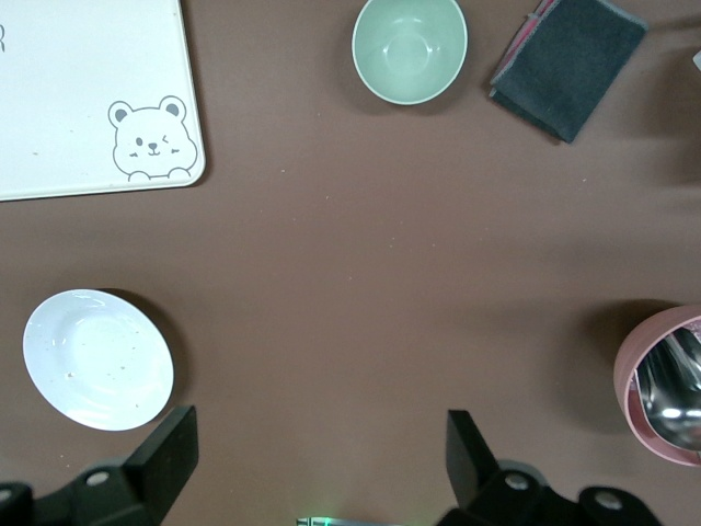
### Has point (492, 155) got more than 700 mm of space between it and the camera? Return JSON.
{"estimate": false}

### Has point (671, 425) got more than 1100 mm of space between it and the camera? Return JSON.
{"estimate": false}

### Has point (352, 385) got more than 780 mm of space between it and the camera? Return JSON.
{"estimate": false}

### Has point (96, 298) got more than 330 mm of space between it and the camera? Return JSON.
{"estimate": true}

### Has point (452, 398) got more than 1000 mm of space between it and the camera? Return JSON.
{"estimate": false}

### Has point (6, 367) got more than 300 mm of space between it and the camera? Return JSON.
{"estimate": true}

